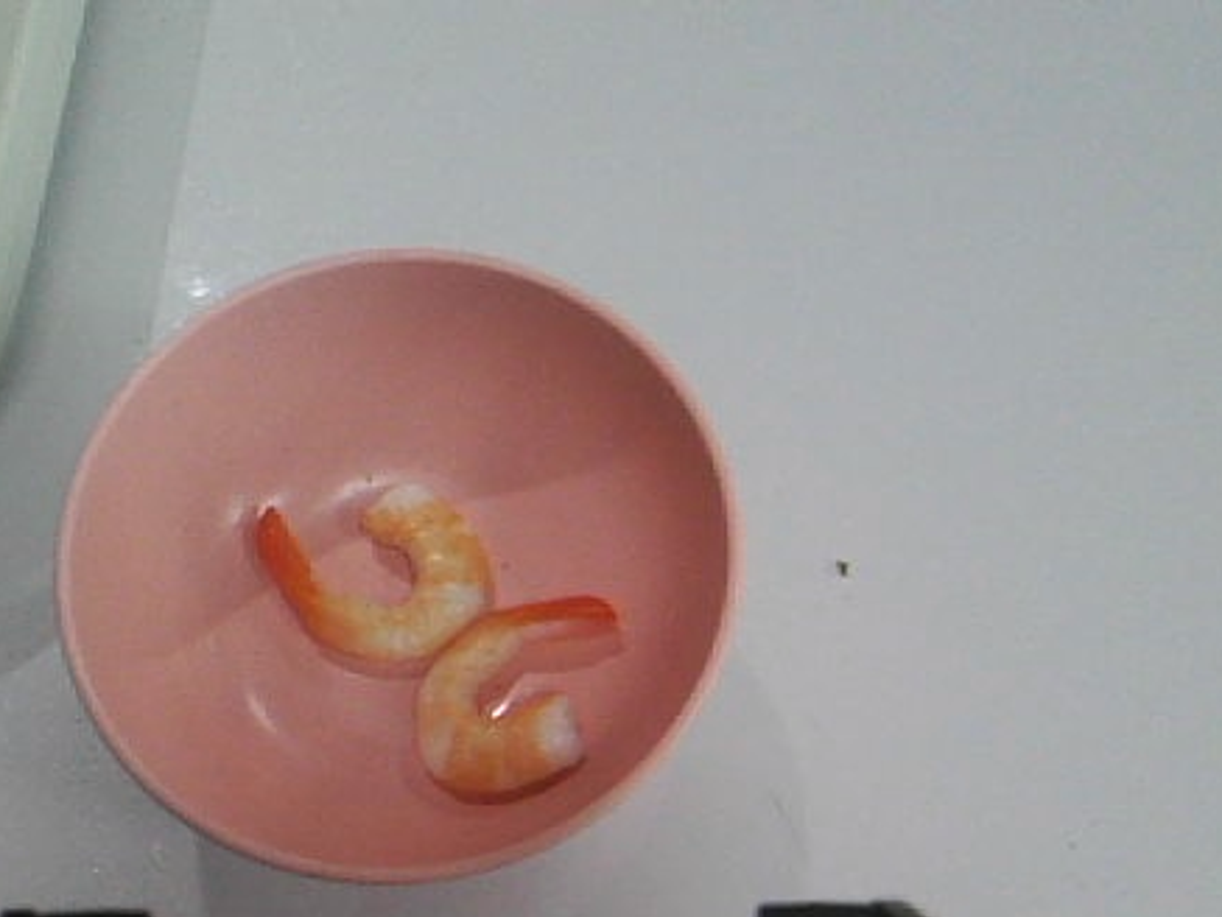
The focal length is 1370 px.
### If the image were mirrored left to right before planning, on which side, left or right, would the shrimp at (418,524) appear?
Right

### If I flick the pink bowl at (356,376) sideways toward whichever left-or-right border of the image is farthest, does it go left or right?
Right

